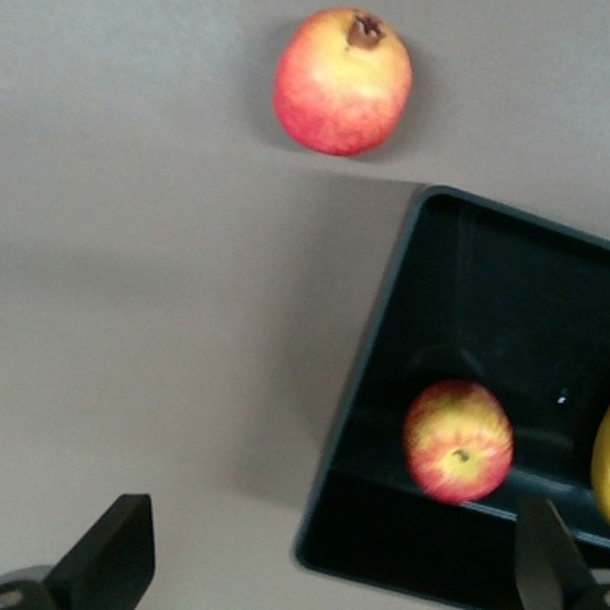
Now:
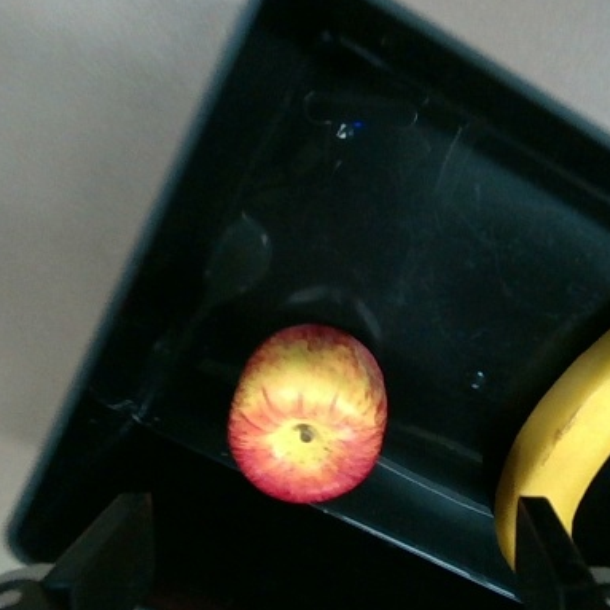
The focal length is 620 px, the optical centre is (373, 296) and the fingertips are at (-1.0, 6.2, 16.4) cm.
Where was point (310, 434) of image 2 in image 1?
[466, 456]
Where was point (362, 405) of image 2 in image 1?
[497, 430]
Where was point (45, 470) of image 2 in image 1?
[313, 510]
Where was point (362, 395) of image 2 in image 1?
[496, 424]
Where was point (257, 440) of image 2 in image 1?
[432, 465]
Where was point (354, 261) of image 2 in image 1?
[464, 330]
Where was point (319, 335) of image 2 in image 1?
[455, 387]
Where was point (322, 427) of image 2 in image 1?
[473, 450]
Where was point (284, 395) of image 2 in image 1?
[446, 434]
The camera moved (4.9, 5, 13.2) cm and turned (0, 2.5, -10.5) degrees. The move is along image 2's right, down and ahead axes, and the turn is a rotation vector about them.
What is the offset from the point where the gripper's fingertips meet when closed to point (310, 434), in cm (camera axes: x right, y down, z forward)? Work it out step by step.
Match in image 1: (466, 456)
Lens distortion: small
Without the rotation = (466, 456) rotated by (0, -2.5, 10.5) degrees = (408, 467)
Parallax in x = 408 − 310 = 98 px
Pixels from centre = 408 − 373 = 35 px
Depth = (focal length × move right − pixels from centre × move ahead) ÷ parallax = (620 × 4.9 − 35 × 13.2) ÷ 98 = (3038 − 462) ÷ 98 = 2576 ÷ 98 = 26.3 cm
Right of the camera = (x − centre x) × depth ÷ focal length = (310 − 373) × 26.3 ÷ 620 = -2.7 cm
Down from the camera = (y − centre y) × depth ÷ focal length = (434 − 296) × 26.3 ÷ 620 = 5.9 cm
Offset = (right, down, depth) − fingertips = (-2.7, 5.9, 26.3) − (-1.0, 6.2, 16.4) = (-1.7, -0.3, 9.9) cm
Between the fingers? no
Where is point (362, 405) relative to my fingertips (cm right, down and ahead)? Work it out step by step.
Match in image 1: (497, 430)
Lens distortion: small
Without the rotation = (497, 430) rotated by (0, -2.5, 10.5) degrees = (443, 447)
Parallax in x = 443 − 362 = 81 px
Pixels from centre = 443 − 373 = 70 px
Depth = (focal length × move right − pixels from centre × move ahead) ÷ parallax = (620 × 4.9 − 70 × 13.2) ÷ 81 = (3038 − 924) ÷ 81 = 2114 ÷ 81 = 26.1 cm
Right of the camera = (x − centre x) × depth ÷ focal length = (362 − 373) × 26.1 ÷ 620 = -0.5 cm
Down from the camera = (y − centre y) × depth ÷ focal length = (405 − 296) × 26.1 ÷ 620 = 4.6 cm
Offset = (right, down, depth) − fingertips = (-0.5, 4.6, 26.1) − (-1.0, 6.2, 16.4) = (0.5, -1.6, 9.7) cm
Between the fingers? no
